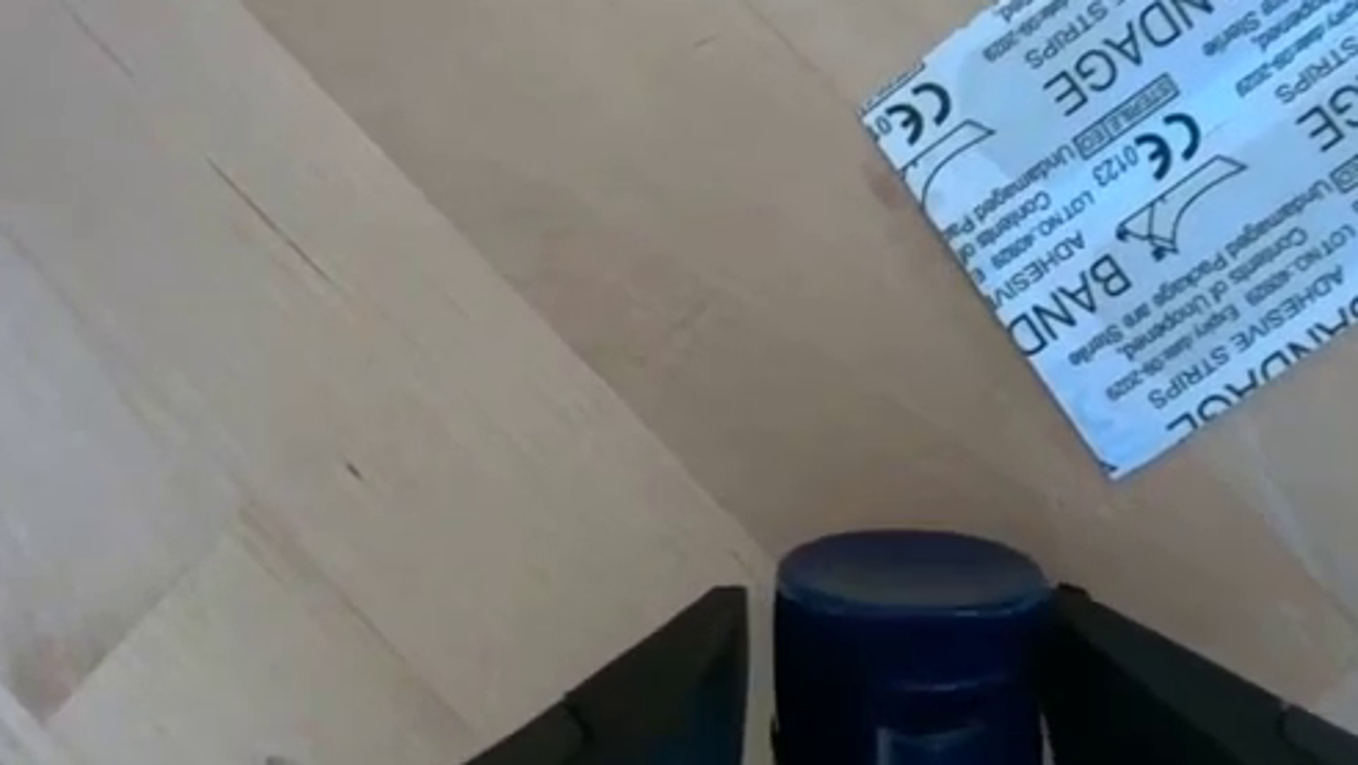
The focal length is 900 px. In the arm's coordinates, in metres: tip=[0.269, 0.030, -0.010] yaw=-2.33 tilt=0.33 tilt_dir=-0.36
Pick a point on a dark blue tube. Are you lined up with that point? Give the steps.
Dark blue tube: at (906, 730)
Where the gripper would land: (904, 629)
Gap right in the image ≈ 0.001 m
Gap up in the image ≈ -0.005 m
Image right, in the arm's axes = (cos(yaw), sin(yaw)) = (cos(-2.33), sin(-2.33)) = (-0.688, -0.725)
Image up, in the arm's axes = (-sin(yaw), cos(yaw)) = (0.725, -0.688)
Move = gap right × image right + gap up × image up = 0.001 × (-0.688, -0.725) + (-0.005) × (0.725, -0.688) = (-0.004, 0.003) m
Goal = tip + move = (0.269, 0.030) + (-0.004, 0.003) = (0.265, 0.033) m
Distance to move = √((-0.004)² + 0.003²) = 0.005 m
Lined up (within 0.02 m)? 0.005 < 0.02, so yes
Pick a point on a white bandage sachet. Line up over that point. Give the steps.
White bandage sachet: at (1237, 178)
Where the gripper would land: (904, 629)
Gap right in the image ≈ 0.038 m
Gap up in the image ≈ 0.054 m
Image right, in the arm's axes = (cos(yaw), sin(yaw)) = (cos(-2.33), sin(-2.33)) = (-0.688, -0.725)
Image up, in the arm's axes = (-sin(yaw), cos(yaw)) = (0.725, -0.688)
Move = gap right × image right + gap up × image up = 0.038 × (-0.688, -0.725) + 0.054 × (0.725, -0.688) = (0.013, -0.065) m
Goal = tip + move = (0.269, 0.030) + (0.013, -0.065) = (0.282, -0.035) m
Distance to move = √(0.013² + (-0.065)²) = 0.066 m
Lined up already (within 0.02 m)? 0.066 ≥ 0.02, so no
